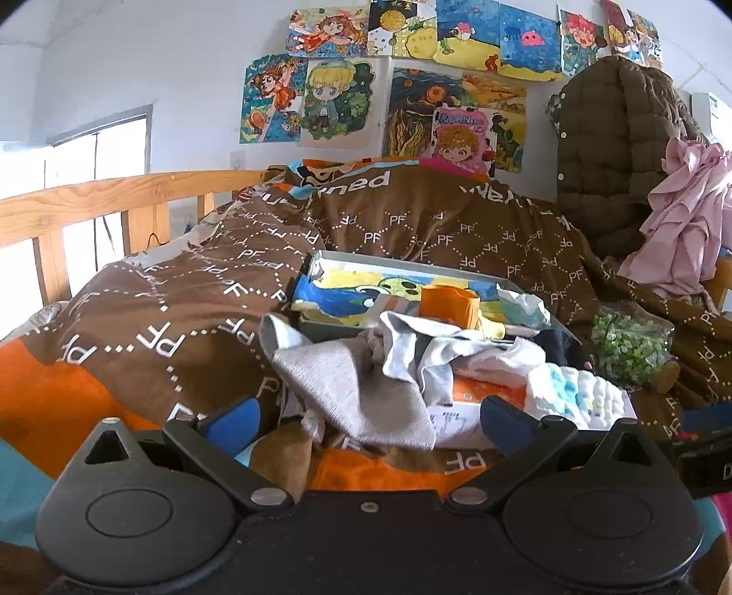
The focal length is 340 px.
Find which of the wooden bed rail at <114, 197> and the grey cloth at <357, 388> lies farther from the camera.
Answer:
The wooden bed rail.
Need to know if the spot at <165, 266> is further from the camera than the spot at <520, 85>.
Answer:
No.
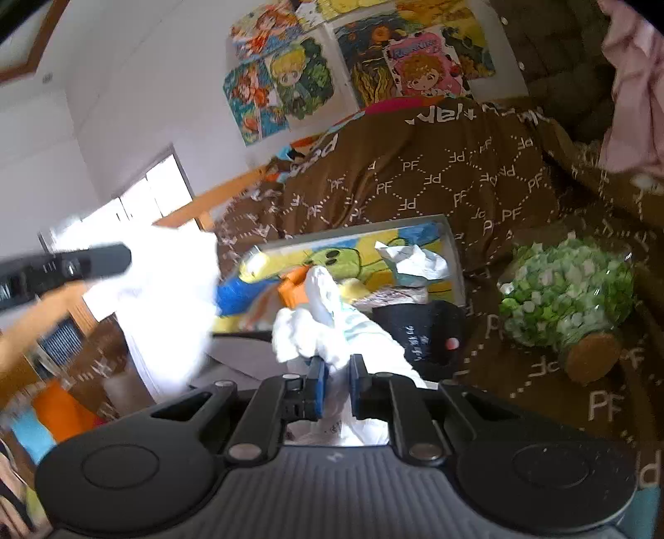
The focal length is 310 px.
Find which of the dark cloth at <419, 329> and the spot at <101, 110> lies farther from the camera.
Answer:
The spot at <101, 110>.
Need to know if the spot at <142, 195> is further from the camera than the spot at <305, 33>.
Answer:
Yes.
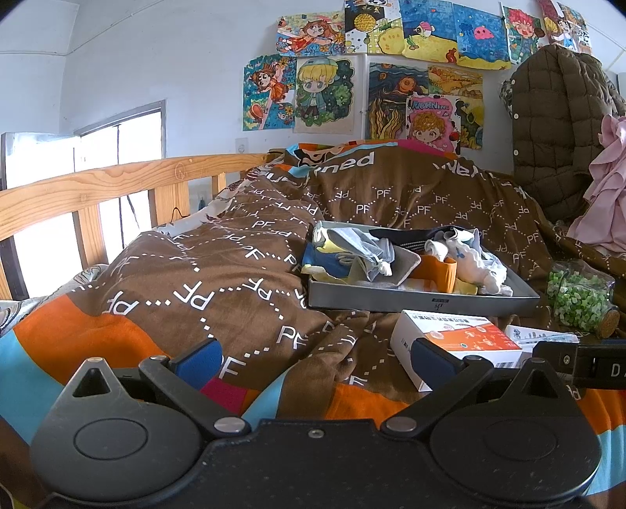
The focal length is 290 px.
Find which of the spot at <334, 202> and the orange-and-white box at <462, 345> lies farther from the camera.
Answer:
The spot at <334, 202>.
